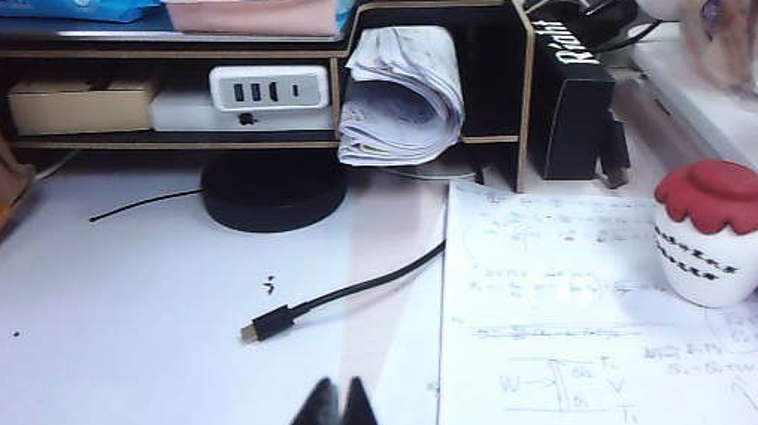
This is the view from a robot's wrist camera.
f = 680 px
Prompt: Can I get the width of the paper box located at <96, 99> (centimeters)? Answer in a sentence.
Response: Measured across, the paper box located at <96, 99> comes to 4.4 centimeters.

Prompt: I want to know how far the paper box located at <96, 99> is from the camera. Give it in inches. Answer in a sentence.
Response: The paper box located at <96, 99> has a depth from the camera of 18.0 inches.

